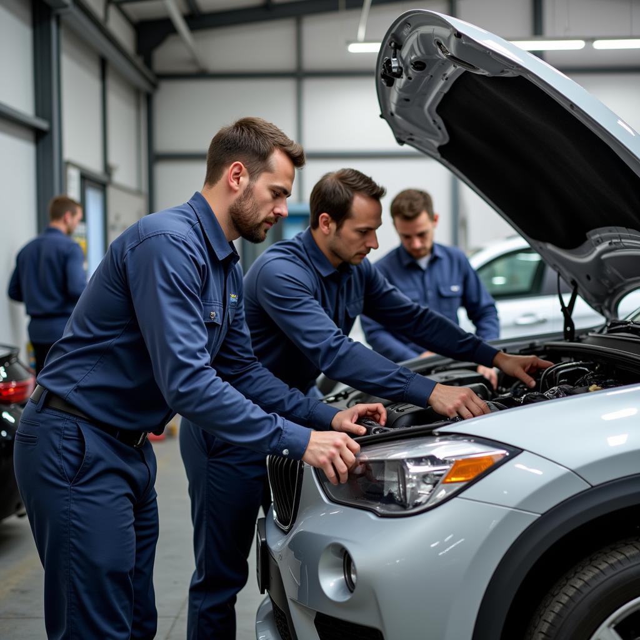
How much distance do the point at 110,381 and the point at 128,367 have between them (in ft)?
0.18

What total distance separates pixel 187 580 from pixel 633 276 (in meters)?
2.25

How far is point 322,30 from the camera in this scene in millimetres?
12531

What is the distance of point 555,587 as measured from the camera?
1574 mm

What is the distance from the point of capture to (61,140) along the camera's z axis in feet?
26.8

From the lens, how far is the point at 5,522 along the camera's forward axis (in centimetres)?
430

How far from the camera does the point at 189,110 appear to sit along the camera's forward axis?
12.7 metres

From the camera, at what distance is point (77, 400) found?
175cm

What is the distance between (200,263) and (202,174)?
37.0 ft

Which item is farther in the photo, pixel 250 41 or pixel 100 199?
pixel 250 41

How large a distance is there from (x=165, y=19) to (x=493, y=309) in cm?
981

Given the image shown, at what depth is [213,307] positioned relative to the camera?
1901mm

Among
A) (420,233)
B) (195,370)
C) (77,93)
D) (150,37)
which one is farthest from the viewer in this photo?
(150,37)

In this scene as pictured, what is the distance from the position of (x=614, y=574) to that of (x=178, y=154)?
1203 cm

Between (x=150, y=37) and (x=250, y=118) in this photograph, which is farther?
(x=150, y=37)

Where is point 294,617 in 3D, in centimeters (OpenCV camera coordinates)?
(-6, 70, 175)

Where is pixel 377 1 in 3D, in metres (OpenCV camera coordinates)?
(0.95, -5.27, 12.29)

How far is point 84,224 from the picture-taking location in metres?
9.23

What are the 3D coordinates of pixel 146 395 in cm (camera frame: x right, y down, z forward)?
(-43, 19, 183)

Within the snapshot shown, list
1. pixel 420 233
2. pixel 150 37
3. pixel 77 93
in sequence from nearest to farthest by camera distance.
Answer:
pixel 420 233 < pixel 77 93 < pixel 150 37

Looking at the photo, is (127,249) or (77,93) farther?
(77,93)

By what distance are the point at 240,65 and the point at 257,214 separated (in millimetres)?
11518

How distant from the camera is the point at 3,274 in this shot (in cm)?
713
